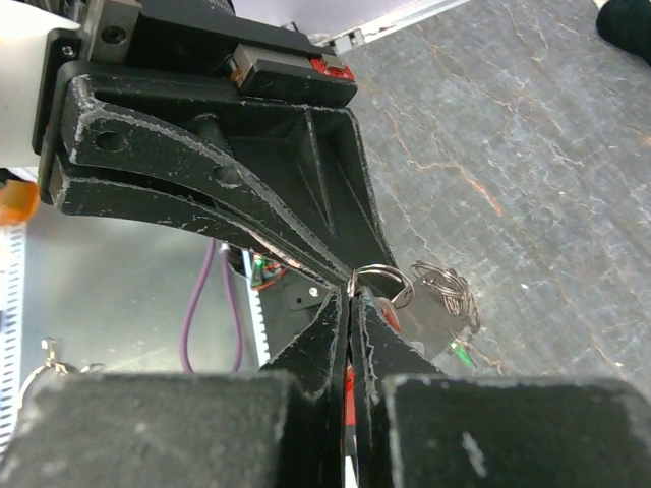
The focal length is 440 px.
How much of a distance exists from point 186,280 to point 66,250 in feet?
0.688

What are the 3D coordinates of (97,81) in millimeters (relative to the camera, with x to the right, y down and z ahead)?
(-59, -42, 118)

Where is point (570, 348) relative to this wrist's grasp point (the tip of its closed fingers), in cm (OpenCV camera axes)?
(21.9, 8.0, 24.2)

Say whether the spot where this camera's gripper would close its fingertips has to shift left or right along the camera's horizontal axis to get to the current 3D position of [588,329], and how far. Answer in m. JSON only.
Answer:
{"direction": "right", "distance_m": 0.236}

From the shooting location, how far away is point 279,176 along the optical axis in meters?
0.159

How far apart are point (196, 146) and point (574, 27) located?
0.532m

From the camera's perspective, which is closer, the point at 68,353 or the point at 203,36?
the point at 203,36

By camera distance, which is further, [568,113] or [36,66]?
[568,113]

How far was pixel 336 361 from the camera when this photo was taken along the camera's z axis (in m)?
0.085

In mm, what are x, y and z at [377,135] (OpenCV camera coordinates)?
(64, -131, 530)

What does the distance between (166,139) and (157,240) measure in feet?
1.622

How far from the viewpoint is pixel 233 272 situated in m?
0.533

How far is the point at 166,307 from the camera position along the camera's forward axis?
1.805ft

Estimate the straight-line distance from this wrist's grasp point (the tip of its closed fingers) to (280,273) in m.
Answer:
0.357

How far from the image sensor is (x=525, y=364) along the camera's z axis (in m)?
0.400

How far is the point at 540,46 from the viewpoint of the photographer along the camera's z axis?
49.4 cm

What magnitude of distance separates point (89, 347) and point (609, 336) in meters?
0.589

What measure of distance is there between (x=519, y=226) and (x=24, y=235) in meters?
0.676

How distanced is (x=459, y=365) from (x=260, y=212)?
1.107ft

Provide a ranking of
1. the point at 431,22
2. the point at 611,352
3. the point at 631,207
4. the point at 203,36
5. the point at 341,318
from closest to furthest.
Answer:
the point at 341,318 → the point at 203,36 → the point at 611,352 → the point at 631,207 → the point at 431,22

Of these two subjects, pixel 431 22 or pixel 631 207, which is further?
pixel 431 22

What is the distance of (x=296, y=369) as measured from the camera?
0.081m

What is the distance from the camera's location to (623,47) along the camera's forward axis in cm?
44.9

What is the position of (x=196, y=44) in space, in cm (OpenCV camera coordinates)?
(-3.9, -6.1, 13.6)

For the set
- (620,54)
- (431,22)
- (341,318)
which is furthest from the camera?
(431,22)

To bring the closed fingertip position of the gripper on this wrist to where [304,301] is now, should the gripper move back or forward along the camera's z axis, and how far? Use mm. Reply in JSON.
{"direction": "forward", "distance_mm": 334}

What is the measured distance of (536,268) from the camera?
16.64 inches
